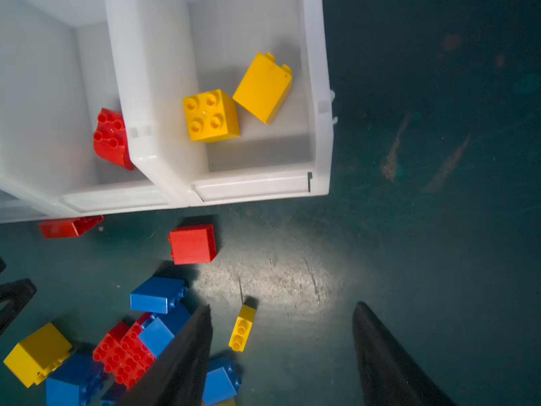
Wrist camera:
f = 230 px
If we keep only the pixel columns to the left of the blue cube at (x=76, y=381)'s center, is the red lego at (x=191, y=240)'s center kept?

No

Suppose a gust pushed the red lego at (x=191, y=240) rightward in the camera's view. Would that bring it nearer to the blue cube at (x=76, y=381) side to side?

No

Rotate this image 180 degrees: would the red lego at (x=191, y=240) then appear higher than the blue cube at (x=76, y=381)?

No

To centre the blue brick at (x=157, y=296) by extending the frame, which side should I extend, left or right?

Left

